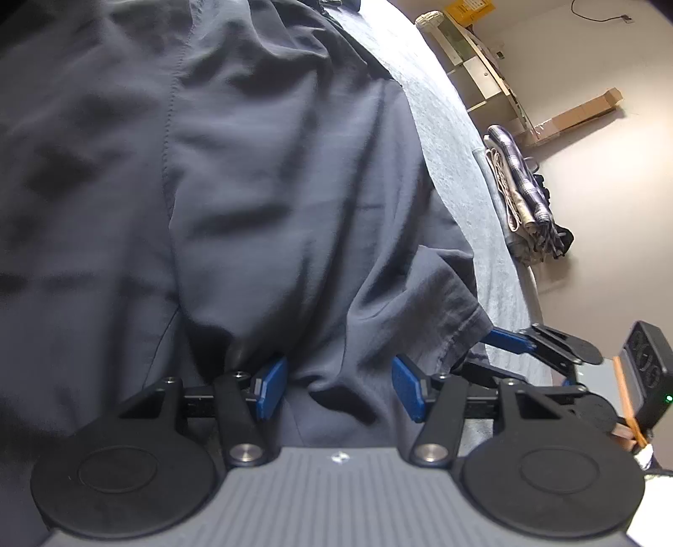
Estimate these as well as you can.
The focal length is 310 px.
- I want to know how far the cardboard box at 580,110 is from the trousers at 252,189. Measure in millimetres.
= 1943
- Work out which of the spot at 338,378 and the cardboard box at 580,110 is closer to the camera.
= spot at 338,378
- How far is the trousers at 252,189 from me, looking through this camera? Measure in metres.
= 0.144
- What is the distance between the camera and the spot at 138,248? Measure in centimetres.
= 10.2
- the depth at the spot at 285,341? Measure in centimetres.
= 13.6
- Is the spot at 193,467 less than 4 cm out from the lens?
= No
